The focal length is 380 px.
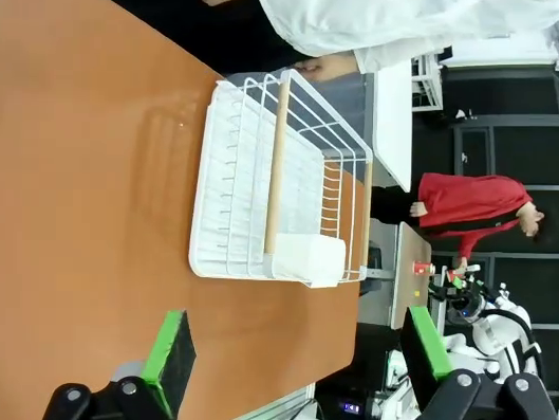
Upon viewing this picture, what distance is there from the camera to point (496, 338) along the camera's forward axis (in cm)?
92.2

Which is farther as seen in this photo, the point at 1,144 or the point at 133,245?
the point at 133,245

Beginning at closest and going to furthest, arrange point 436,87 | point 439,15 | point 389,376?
point 439,15, point 389,376, point 436,87

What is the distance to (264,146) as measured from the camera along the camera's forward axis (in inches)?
28.32

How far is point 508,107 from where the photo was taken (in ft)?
14.963

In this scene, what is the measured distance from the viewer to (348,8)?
2.128ft

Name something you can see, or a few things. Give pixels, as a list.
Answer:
- rack [240,206]

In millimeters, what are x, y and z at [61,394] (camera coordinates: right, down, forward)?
(-63, 53, 89)

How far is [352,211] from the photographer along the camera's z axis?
3.682 feet

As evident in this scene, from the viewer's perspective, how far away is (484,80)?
4819mm

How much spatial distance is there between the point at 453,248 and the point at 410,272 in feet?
8.688

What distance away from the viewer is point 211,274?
1.883ft

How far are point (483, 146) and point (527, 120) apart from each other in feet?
2.514

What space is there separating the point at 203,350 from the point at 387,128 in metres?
1.102

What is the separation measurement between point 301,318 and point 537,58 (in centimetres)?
543.4

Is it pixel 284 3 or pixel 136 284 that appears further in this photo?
pixel 284 3

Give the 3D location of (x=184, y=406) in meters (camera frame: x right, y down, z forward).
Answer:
(-0.149, 0.303, 0.528)

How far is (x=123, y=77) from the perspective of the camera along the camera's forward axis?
1.445 feet
